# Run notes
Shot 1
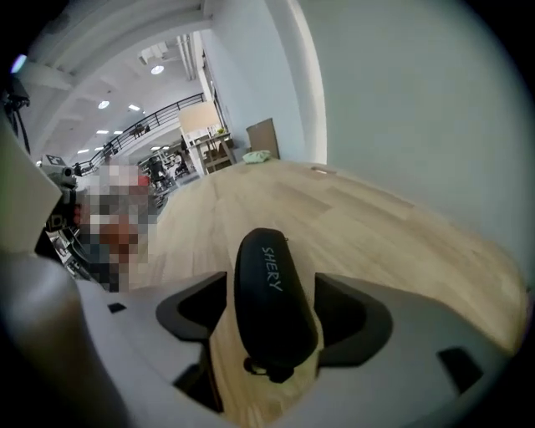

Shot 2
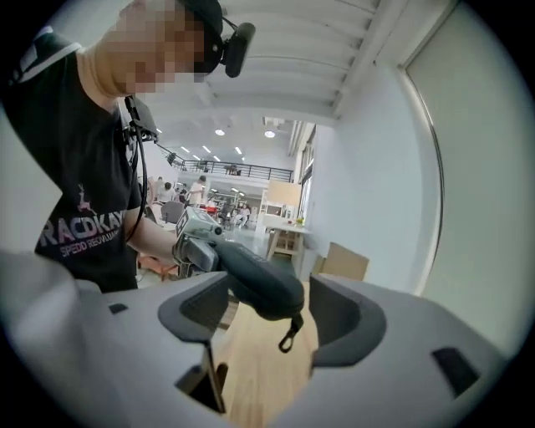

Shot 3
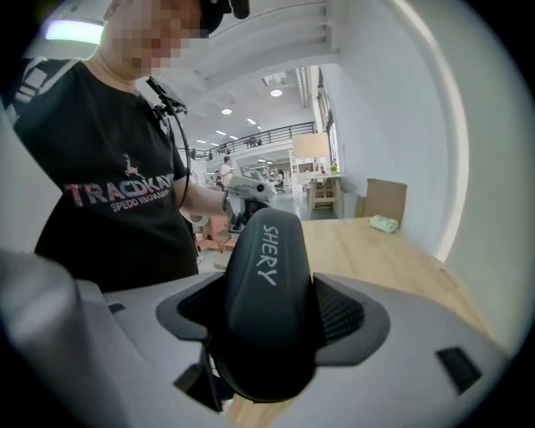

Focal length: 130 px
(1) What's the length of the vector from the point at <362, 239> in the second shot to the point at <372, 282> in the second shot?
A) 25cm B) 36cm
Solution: B)
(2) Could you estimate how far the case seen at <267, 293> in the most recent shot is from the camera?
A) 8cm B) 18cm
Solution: A)
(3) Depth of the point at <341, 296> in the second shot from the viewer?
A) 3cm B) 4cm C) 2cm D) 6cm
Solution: D)
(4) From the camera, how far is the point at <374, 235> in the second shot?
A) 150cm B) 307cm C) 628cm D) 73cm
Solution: D)
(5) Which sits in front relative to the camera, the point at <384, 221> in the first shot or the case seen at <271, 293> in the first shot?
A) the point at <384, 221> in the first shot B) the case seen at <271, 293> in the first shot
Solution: B)
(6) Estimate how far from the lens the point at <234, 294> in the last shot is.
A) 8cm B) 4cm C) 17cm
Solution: A)
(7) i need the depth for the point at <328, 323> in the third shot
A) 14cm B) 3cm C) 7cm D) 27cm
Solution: C)
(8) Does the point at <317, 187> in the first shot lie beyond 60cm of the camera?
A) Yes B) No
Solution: B)
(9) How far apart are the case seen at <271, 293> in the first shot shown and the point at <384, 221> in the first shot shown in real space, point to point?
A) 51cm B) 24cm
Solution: B)
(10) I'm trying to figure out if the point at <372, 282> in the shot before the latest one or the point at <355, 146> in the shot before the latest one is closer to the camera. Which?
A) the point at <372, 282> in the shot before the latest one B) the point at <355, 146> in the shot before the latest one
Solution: A)
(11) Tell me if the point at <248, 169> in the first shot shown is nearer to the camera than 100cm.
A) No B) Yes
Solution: B)
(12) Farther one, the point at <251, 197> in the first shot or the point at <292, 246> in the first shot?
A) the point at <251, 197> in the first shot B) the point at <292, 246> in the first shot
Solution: A)
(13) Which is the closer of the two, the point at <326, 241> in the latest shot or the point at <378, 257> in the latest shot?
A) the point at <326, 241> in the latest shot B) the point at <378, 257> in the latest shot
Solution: B)
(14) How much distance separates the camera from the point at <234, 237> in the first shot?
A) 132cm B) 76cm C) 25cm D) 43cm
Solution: C)
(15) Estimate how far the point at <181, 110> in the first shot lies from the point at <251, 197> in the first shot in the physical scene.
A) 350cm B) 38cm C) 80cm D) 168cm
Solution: A)
